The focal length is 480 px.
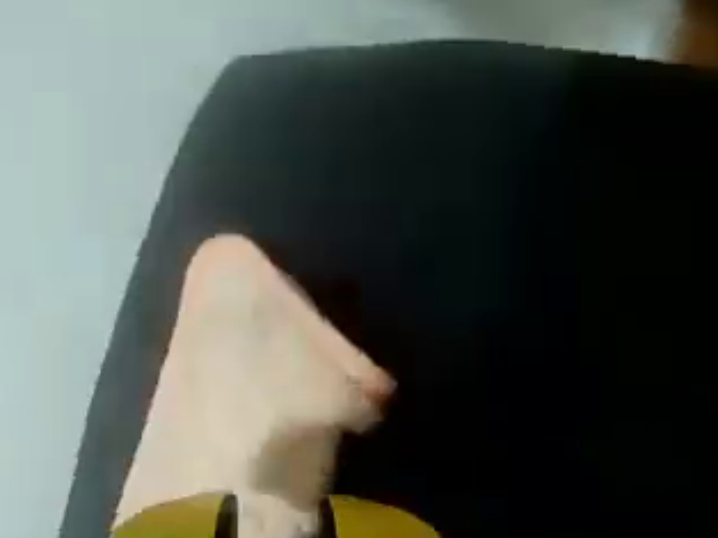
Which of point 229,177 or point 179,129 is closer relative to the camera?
point 229,177

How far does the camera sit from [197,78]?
0.41 m

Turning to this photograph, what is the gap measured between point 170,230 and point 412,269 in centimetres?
27.9

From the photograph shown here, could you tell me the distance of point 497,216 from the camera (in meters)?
0.12

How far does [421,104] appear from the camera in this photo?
0.15 meters

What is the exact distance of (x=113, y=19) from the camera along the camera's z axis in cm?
34.9

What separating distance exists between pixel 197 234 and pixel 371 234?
7.10 inches

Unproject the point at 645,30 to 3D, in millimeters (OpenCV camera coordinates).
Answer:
(570, -447, 729)

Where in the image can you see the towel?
(254, 390)

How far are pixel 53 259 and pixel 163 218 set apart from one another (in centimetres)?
13.7

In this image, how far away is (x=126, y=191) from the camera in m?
0.42

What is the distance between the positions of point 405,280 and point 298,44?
39.3cm

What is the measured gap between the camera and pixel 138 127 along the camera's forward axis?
404mm

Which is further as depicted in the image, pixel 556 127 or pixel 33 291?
pixel 33 291

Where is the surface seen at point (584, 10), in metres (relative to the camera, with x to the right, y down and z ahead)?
(0.370, -0.399, 0.625)

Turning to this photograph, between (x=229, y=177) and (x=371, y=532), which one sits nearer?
(x=371, y=532)

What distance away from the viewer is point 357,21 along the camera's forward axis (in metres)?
0.47

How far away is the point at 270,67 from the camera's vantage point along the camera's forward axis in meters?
0.29
